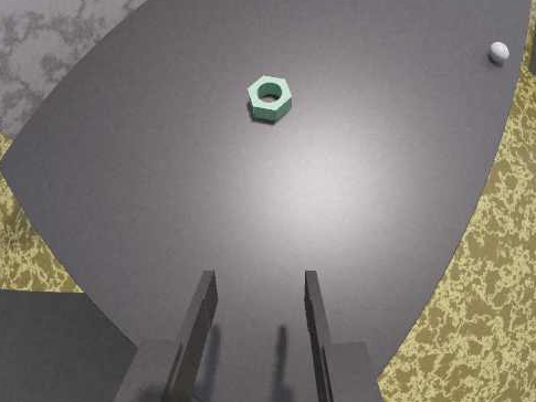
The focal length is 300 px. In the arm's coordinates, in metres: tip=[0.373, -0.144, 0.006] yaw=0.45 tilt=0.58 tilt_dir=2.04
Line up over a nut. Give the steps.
Nut: at (265, 90)
Spot straight below the gripper: (269, 284)
Gap right in the image ≈ -0.003 m
Gap up in the image ≈ 0.190 m
Image right, in the arm's axes = (cos(yaw), sin(yaw)) = (cos(0.45), sin(0.45)) = (0.900, 0.435)
Image up, in the arm's axes = (-sin(yaw), cos(yaw)) = (-0.435, 0.900)
Move = gap right * image right + gap up * image up = -0.003 * (0.900, 0.435) + 0.190 * (-0.435, 0.900) = (-0.085, 0.170) m
New position = tip + move = (0.373, -0.144) + (-0.085, 0.170) = (0.288, 0.026) m
Distance to move = sqrt((-0.085)^2 + 0.170^2) = 0.190 m
Lined up before the move (within 0.02 m)? 0.190 >= 0.02, so no
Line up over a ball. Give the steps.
Ball: at (498, 52)
Spot straight below the gripper: (269, 284)
Gap right in the image ≈ 0.310 m
Gap up in the image ≈ 0.273 m
Image right, in the arm's axes = (cos(yaw), sin(yaw)) = (cos(0.45), sin(0.45)) = (0.900, 0.435)
Image up, in the arm's axes = (-sin(yaw), cos(yaw)) = (-0.435, 0.900)
Move = gap right * image right + gap up * image up = 0.310 * (0.900, 0.435) + 0.273 * (-0.435, 0.900) = (0.160, 0.381) m
New position = tip + move = (0.373, -0.144) + (0.160, 0.381) = (0.533, 0.237) m
Distance to move = sqrt(0.160^2 + 0.381^2) = 0.413 m
Lined up before the move (within 0.02 m)? 0.413 >= 0.02, so no
